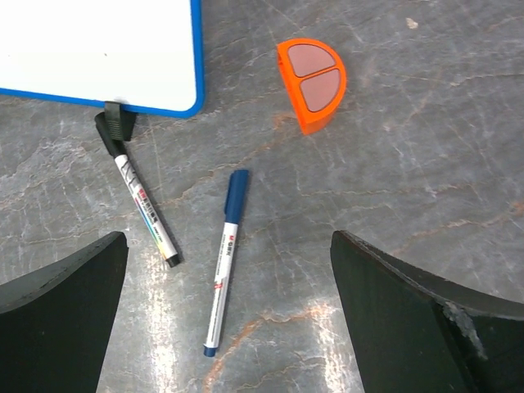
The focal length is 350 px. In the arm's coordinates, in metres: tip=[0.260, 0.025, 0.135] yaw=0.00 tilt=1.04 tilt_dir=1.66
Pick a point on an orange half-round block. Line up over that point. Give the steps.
Orange half-round block: pixel (312, 70)
Where the gripper would land: (256, 243)
Error right in the picture ≈ 0.044 m
Error up in the picture ≈ 0.119 m
Picture right, in the arm's axes = (cos(yaw), sin(yaw)) = (cos(0.00), sin(0.00)) = (1.000, 0.000)
Picture up, in the arm's axes = (-sin(yaw), cos(yaw)) = (0.000, 1.000)
Move = error right × picture right + error up × picture up = 0.044 × (1.000, 0.000) + 0.119 × (0.000, 1.000) = (0.044, 0.119) m
Goal = tip + move = (0.260, 0.025) + (0.044, 0.119) = (0.304, 0.144) m
Length of the move = √(0.044² + 0.119²) = 0.127 m
Already lined up (within 0.02 m)? 0.127 ≥ 0.02, so no
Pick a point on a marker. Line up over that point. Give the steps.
Marker: pixel (240, 176)
Where the gripper would land: (256, 243)
Error right in the picture ≈ -0.011 m
Error up in the picture ≈ 0.050 m
Picture right, in the arm's axes = (cos(yaw), sin(yaw)) = (cos(0.00), sin(0.00)) = (1.000, 0.000)
Picture up, in the arm's axes = (-sin(yaw), cos(yaw)) = (0.000, 1.000)
Move = error right × picture right + error up × picture up = -0.011 × (1.000, 0.000) + 0.050 × (0.000, 1.000) = (-0.011, 0.050) m
Goal = tip + move = (0.260, 0.025) + (-0.011, 0.050) = (0.249, 0.075) m
Length of the move = √((-0.011)² + 0.050²) = 0.051 m
Already lined up (within 0.02 m)? 0.051 ≥ 0.02, so no
